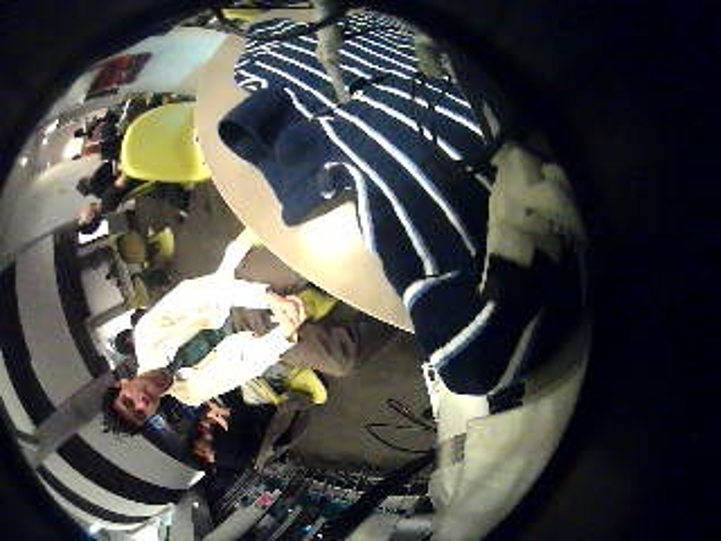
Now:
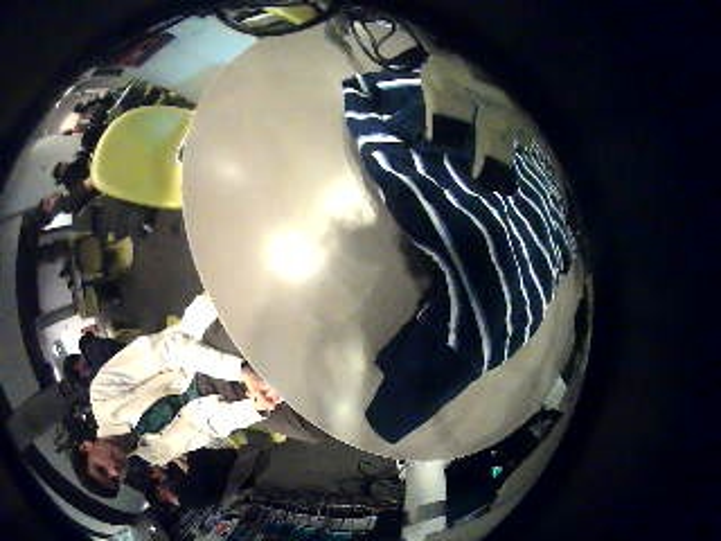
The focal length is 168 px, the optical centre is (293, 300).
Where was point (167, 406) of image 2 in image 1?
[204, 341]
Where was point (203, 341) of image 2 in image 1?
[235, 276]
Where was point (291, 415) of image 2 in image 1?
[318, 343]
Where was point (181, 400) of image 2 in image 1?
[217, 335]
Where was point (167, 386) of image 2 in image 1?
[205, 321]
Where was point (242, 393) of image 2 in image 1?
[272, 325]
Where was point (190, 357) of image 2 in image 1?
[223, 289]
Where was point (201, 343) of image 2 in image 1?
[233, 277]
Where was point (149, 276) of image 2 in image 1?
[192, 256]
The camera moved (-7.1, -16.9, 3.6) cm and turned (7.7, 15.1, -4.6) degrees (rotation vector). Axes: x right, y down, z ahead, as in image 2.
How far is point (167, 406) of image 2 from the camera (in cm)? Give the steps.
Same point in image 1: (204, 341)
Lens distortion: too large to triangulate
Estimated depth ≈ 43.0 cm
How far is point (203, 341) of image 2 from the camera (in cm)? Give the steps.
Same point in image 1: (235, 276)
Lens distortion: too large to triangulate
Estimated depth ≈ 50.0 cm
